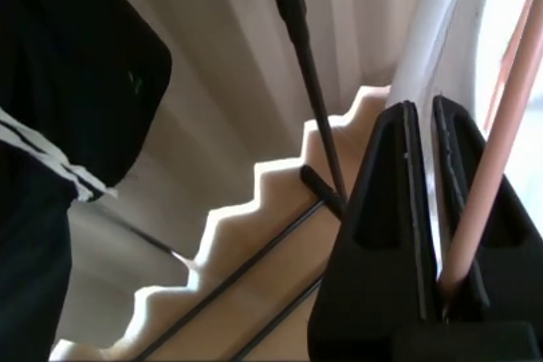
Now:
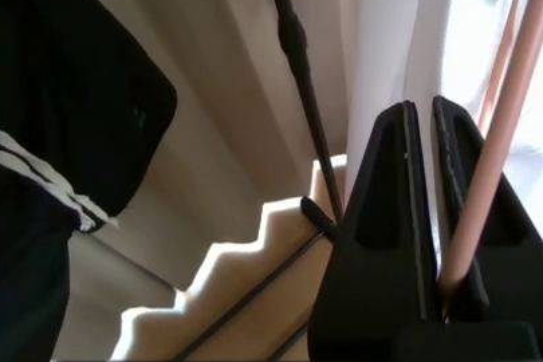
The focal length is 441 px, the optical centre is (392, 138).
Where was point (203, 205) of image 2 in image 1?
[202, 173]
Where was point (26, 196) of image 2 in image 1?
[18, 167]
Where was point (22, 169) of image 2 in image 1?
[11, 139]
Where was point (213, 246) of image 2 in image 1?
[212, 211]
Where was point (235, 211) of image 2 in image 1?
[231, 175]
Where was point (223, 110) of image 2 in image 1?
[221, 77]
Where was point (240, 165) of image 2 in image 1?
[239, 132]
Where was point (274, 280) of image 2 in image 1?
[274, 247]
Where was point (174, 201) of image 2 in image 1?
[174, 169]
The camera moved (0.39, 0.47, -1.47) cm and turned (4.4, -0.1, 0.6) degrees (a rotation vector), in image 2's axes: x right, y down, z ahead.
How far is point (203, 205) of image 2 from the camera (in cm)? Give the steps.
In image 1: (202, 173)
Lens distortion: small
Without the rotation = (202, 173) rotated by (-4.4, 0.1, -0.6) degrees = (202, 209)
Parallax in y = 209 - 205 = 4 px, too small to triangulate
Depth by eye: about 104.7 cm
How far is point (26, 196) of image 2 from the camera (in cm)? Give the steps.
In image 1: (18, 167)
Lens distortion: too large to triangulate
Depth by eye: about 38.1 cm
